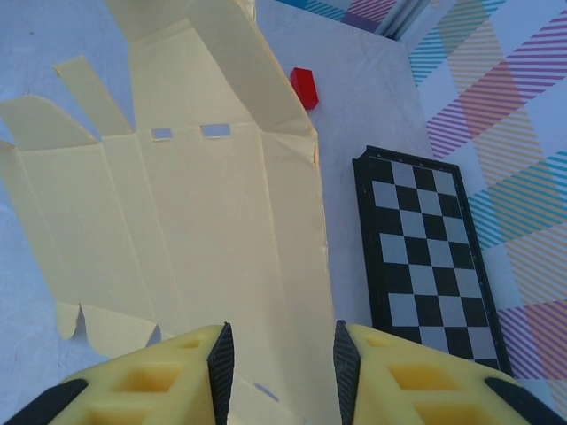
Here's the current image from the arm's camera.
* **the spot at pixel <384, 216> depth value (cm):** 48
* **the spot at pixel <539, 279> camera range (cm):** 44
* **less depth (the spot at pixel <152, 131> vs the spot at pixel <254, 117>):** spot at pixel <254, 117>
* **the spot at pixel <152, 131> / the spot at pixel <254, 117> distance (cm):** 8
